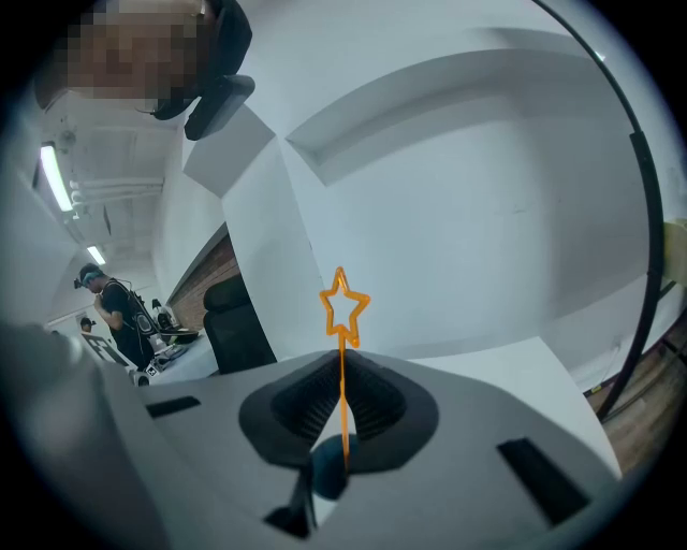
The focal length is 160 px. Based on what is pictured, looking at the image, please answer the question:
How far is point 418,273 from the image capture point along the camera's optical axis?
0.471 metres

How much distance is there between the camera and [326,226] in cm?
49.5

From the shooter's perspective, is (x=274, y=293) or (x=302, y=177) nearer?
(x=302, y=177)

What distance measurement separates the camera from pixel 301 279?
458 mm

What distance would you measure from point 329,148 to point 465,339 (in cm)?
80.4

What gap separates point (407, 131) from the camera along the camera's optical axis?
369 mm

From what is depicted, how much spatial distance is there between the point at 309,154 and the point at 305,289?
0.472m

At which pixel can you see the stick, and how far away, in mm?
[345, 305], 481 mm

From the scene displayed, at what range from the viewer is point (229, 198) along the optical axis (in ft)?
1.744

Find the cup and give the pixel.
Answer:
(321, 473)

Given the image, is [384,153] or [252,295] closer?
[384,153]

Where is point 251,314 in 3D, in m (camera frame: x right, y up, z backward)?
(-0.441, -0.196, -0.724)

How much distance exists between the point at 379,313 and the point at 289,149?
2.009 ft

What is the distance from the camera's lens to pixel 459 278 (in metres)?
0.418

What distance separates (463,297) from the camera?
42.5 centimetres

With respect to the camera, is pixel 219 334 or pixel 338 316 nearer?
pixel 338 316

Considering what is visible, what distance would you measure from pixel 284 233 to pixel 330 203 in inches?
7.93

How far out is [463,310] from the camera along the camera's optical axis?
0.432 metres

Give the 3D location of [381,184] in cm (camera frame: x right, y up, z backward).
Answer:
(12.1, 27.4, -44.9)
